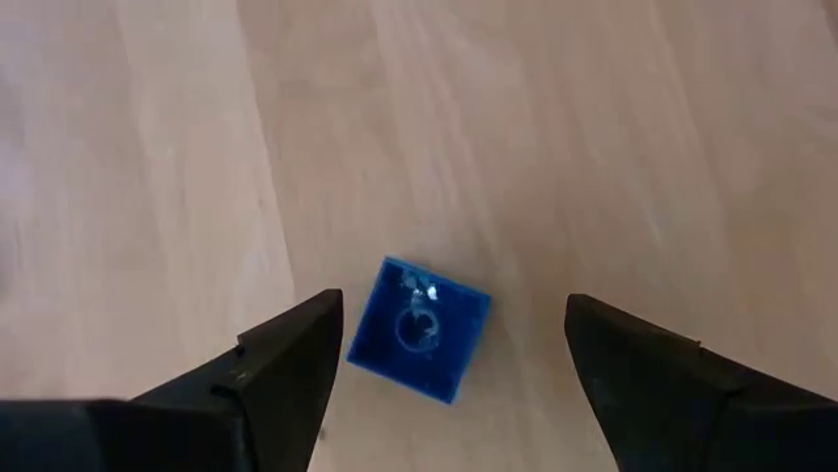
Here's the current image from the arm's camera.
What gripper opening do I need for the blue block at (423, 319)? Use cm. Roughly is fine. 3 cm
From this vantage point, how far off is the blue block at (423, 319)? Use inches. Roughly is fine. 5 in
